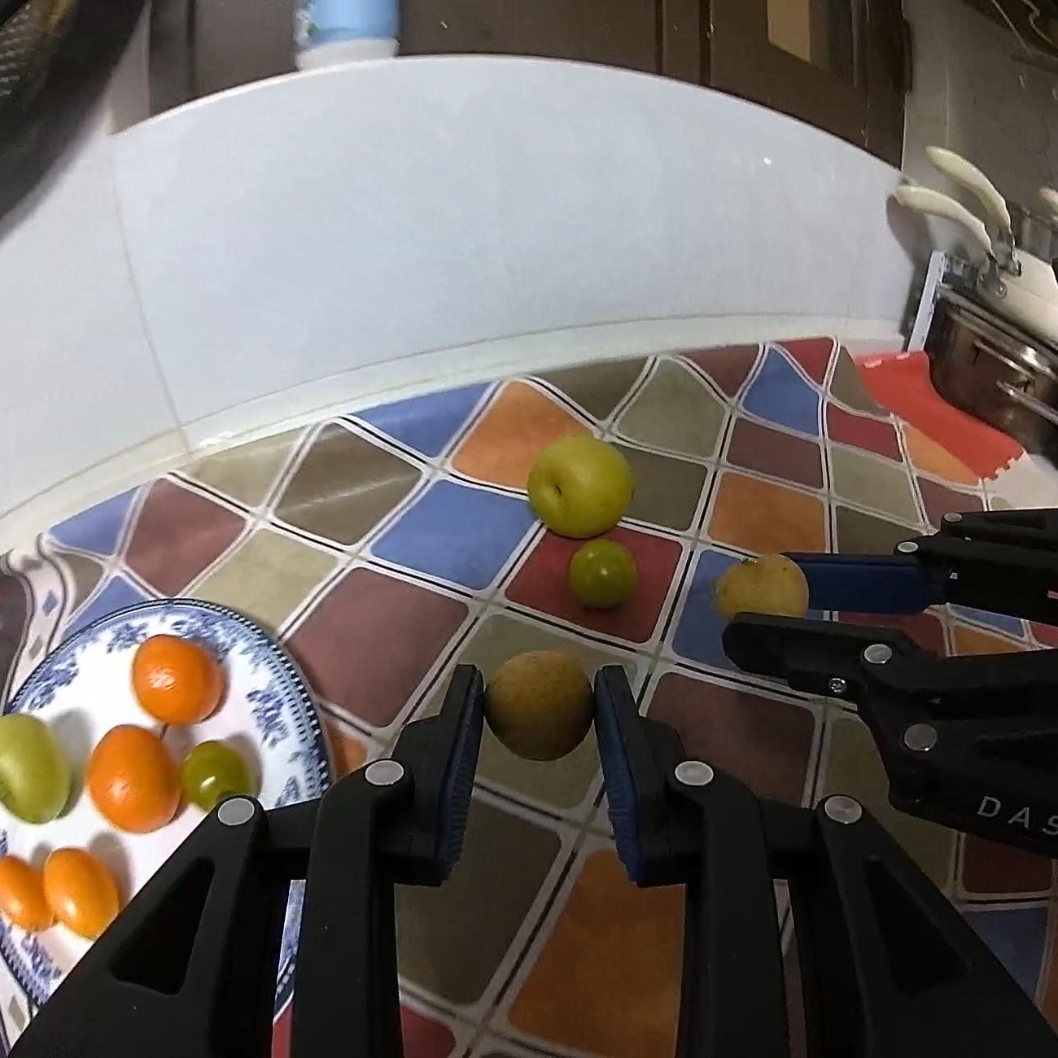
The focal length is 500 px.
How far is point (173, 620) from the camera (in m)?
0.19
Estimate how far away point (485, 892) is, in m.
0.13
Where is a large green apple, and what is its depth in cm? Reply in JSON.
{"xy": [581, 496], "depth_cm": 22.1}
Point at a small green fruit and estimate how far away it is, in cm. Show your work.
Location: (603, 574)
Opposite edges: (603, 539), (603, 609)
Size in the image = 609 - 539 = 70 px
True size ≈ 3.0 cm
Distance = focal length · true size / size in the image = 500 · 3.0 / 70 = 21.4 cm
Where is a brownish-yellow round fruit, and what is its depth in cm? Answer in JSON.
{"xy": [539, 704], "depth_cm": 10.5}
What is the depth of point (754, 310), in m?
0.36
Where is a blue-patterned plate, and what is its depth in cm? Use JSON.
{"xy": [283, 692], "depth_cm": 17.0}
